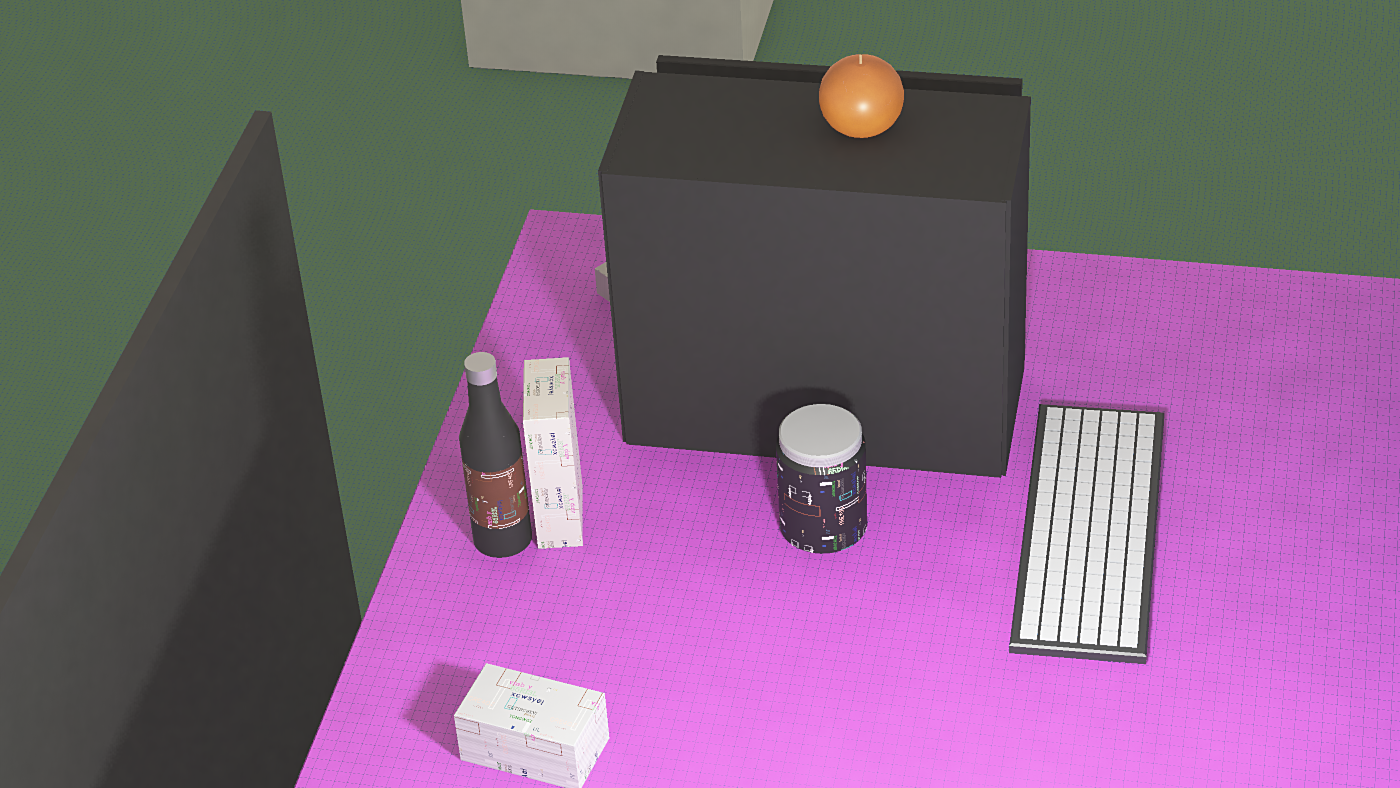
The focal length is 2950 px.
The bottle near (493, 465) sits 2.9 meters from the camera.
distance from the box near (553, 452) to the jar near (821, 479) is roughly 0.3 meters
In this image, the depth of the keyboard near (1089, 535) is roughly 2.9 meters.
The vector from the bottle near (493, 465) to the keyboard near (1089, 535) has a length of 0.6 meters.
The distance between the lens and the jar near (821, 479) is 2.9 meters.
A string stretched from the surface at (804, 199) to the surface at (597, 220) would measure 0.6 meters.
